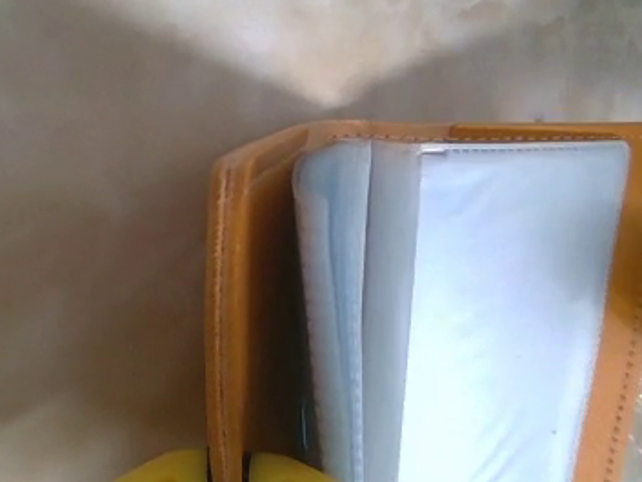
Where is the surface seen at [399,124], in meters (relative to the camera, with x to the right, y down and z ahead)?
(0.017, -0.026, 0.161)

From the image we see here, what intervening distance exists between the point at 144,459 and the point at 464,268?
0.07 metres

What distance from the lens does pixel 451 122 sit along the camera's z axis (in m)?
0.18

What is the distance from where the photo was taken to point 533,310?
15.7 centimetres

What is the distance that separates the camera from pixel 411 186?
135mm

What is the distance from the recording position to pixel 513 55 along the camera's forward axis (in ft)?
0.64

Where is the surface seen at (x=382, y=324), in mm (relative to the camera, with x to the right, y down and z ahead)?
(11, 16, 138)

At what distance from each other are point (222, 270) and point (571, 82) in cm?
16.8

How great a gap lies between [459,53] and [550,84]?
0.05 m

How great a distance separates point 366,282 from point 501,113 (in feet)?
0.27

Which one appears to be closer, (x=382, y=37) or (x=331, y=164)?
(x=331, y=164)

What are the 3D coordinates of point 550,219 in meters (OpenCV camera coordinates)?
(0.046, -0.005, 0.154)

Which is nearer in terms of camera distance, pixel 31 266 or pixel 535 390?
pixel 31 266

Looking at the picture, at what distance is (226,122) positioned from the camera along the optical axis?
0.12 meters

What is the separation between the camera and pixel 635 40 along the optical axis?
0.26 meters

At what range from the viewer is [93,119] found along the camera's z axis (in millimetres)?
102

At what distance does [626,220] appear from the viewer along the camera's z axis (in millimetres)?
166

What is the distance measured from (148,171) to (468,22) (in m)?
0.10

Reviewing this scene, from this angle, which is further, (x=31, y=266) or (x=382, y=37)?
(x=382, y=37)

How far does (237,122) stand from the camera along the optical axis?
0.12m

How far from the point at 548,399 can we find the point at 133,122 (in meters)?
0.11
